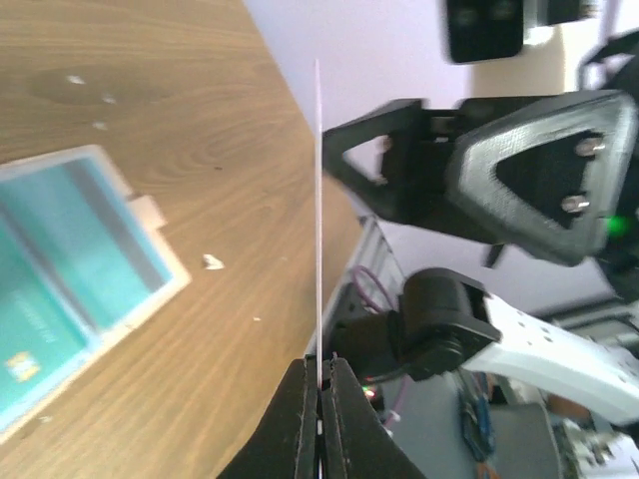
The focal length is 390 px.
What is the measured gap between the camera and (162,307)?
0.244 meters

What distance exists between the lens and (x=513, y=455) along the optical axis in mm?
802

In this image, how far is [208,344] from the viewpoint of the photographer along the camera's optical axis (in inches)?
10.47

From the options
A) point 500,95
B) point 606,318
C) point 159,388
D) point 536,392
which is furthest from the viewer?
point 536,392

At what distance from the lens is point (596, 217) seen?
14.6cm

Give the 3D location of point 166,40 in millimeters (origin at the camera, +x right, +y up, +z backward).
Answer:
(-135, 181, -345)

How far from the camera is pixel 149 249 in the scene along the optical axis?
23.6 cm

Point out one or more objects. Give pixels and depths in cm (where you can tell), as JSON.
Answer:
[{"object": "holder", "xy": [166, 289], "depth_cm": 23.8}, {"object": "card", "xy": [319, 200]}]

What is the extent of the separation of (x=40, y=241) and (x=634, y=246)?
1.065 feet

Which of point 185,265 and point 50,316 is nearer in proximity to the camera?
point 50,316

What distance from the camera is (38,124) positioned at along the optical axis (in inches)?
8.48

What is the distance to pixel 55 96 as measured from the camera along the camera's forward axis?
230mm

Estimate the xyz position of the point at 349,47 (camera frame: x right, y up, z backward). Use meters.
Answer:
(0.046, 0.281, -0.557)

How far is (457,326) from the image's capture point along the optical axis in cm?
31.9

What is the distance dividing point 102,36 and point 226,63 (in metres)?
0.163

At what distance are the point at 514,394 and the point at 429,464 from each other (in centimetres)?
82.3

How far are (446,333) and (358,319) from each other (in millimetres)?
100
